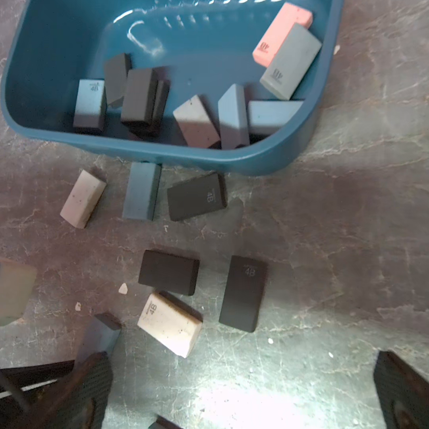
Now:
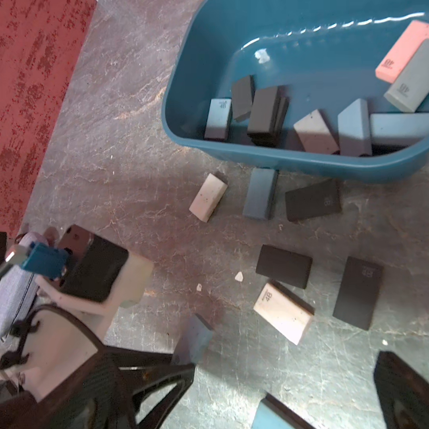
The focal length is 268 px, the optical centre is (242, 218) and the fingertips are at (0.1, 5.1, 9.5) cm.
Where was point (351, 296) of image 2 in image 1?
[237, 297]
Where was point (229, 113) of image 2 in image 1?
[102, 97]
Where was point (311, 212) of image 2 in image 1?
[195, 210]
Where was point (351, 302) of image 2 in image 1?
[237, 303]
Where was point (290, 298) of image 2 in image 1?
[177, 307]
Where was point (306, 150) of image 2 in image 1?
[185, 141]
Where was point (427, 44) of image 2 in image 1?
[296, 29]
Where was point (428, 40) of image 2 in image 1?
[297, 24]
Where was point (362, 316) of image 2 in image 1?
[248, 317]
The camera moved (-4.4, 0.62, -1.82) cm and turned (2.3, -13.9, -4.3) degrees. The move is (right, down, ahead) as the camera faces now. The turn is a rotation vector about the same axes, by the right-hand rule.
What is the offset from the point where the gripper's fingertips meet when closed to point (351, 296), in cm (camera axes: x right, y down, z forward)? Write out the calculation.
In image 1: (237, 297)
Lens distortion: small
With the camera's turn undone = (237, 297) rotated by (-2.3, 13.9, 4.3) degrees = (297, 313)
Parallax in x = 297 - 351 = -54 px
Pixels from centre = 297 - 242 = 55 px
Depth = (focal length * move right - pixels from centre * move ahead) / parallax = (268 * (-4.4) - 55 * (-1.82)) / (-54) = (-1179.2 - (-100.1)) / (-54) = -1079.1 / (-54) = 20.0 cm
Right of the camera ~ 8.2 cm
Down from the camera ~ 5.4 cm
Offset = (right, down, depth) - fingertips = (8.2, 5.4, 20.0) - (0.1, 5.1, 9.5) = (8.1, 0.3, 10.5) cm
Would closing now pinch that exact spot? no
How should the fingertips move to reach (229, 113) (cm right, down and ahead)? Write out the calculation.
In image 1: (102, 97)
Lens distortion: small
With the camera's turn undone = (102, 97) rotated by (-2.3, 13.9, 4.3) degrees = (186, 112)
Parallax in x = 186 - 229 = -43 px
Pixels from centre = 186 - 242 = -56 px
Depth = (focal length * move right - pixels from centre * move ahead) / parallax = (268 * (-4.4) - (-56) * (-1.82)) / (-43) = (-1179.2 - 101.92) / (-43) = -1281.12 / (-43) = 29.8 cm
Right of the camera ~ -1.5 cm
Down from the camera ~ -10.9 cm
Offset = (right, down, depth) - fingertips = (-1.5, -10.9, 29.8) - (0.1, 5.1, 9.5) = (-1.6, -16.0, 20.3) cm
Would closing now pinch that exact spot? no
